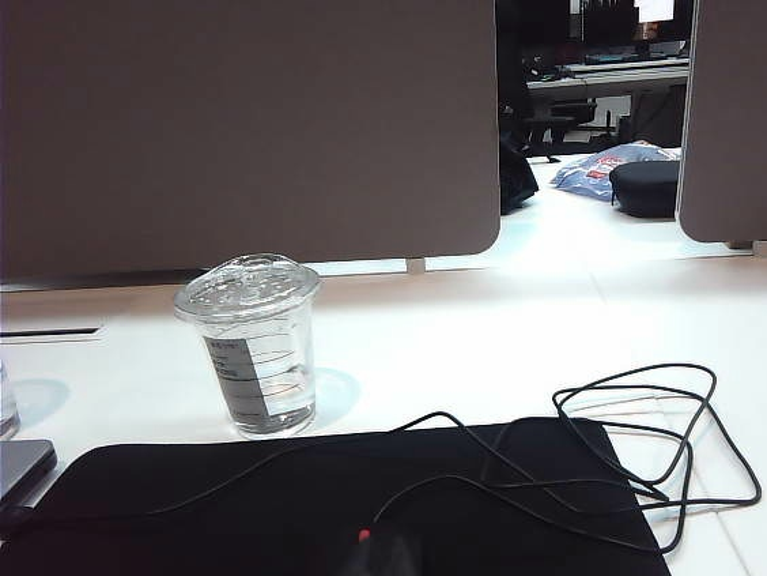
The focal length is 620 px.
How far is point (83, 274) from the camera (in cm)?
76.2
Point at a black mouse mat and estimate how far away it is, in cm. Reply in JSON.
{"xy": [271, 545], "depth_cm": 34.1}
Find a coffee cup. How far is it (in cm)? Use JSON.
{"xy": [253, 349], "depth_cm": 40.5}
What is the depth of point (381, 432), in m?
0.439
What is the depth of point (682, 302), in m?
0.629
